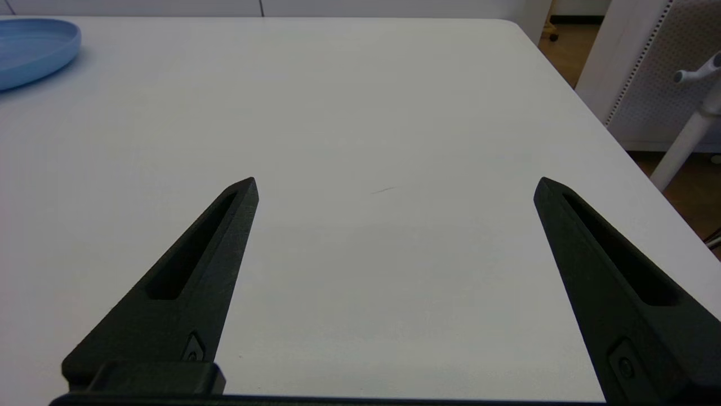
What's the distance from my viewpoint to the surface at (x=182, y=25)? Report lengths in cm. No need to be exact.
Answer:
Around 54 centimeters.
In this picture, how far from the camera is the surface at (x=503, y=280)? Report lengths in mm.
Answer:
Roughly 256 millimeters.
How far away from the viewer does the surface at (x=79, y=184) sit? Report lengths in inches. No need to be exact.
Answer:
Around 13 inches.
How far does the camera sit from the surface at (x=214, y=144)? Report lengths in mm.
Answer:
353 millimeters, roughly.
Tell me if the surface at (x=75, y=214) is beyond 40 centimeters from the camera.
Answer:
no
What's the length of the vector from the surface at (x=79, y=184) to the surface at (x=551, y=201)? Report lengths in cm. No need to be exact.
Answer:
Around 37 centimeters, point to point.
